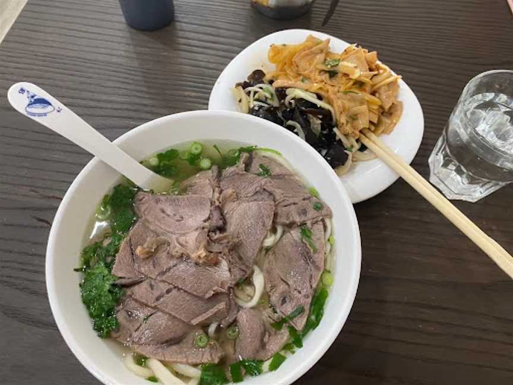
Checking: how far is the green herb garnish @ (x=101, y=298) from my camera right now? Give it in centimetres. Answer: approx. 40.7 cm
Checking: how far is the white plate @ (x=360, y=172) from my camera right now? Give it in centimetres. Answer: approx. 50.7 cm
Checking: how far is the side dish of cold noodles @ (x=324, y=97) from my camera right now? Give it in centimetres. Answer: approx. 52.9 cm
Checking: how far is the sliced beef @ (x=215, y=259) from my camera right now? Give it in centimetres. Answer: approx. 41.3 cm
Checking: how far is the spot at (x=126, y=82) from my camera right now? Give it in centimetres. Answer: approx. 59.8 cm
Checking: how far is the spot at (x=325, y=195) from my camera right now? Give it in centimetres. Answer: approx. 43.7 cm
